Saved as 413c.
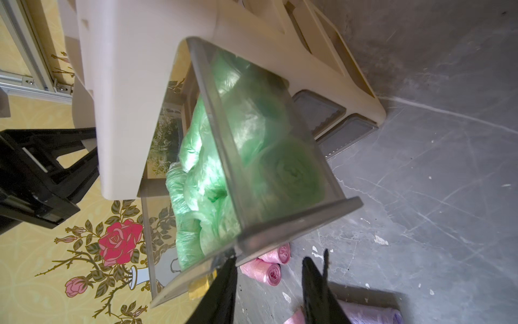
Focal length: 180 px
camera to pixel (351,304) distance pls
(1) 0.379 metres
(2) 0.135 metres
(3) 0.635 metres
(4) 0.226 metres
4
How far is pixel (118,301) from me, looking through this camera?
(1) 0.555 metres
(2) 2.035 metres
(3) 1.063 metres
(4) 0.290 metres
1
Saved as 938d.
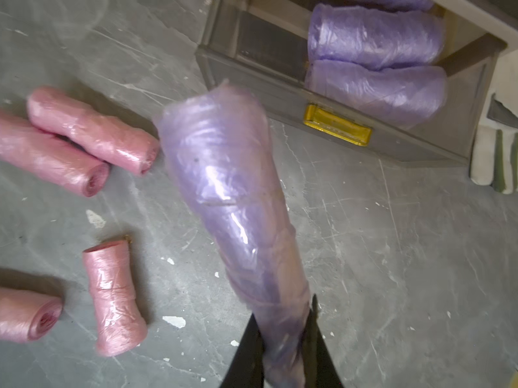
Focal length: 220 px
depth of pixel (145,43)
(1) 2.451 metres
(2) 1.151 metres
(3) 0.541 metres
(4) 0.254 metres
4
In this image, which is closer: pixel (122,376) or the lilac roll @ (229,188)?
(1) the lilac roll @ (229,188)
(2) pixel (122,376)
1
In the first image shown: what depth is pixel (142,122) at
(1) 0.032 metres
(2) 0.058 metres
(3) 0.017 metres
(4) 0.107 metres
4
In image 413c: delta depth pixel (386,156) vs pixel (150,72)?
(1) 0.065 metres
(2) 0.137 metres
2
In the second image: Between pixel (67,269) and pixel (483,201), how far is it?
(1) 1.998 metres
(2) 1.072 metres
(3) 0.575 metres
3
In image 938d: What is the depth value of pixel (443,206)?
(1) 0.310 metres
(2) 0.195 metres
1
